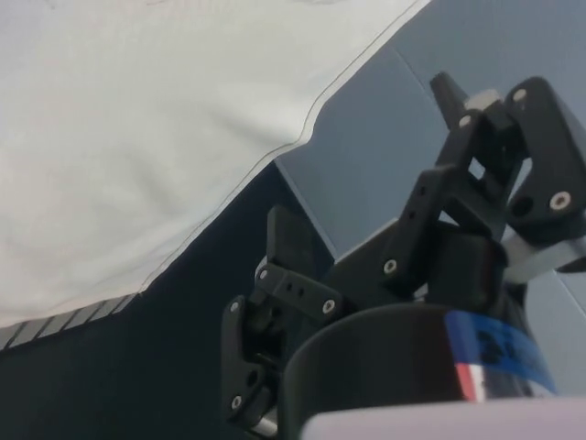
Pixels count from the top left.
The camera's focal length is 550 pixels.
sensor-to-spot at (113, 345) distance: 87.8cm
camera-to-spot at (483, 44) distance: 105.7cm
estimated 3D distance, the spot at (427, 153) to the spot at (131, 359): 70.0cm
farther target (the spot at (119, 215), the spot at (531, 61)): the spot at (531, 61)
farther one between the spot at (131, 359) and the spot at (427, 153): the spot at (427, 153)
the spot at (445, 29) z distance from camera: 109.7cm
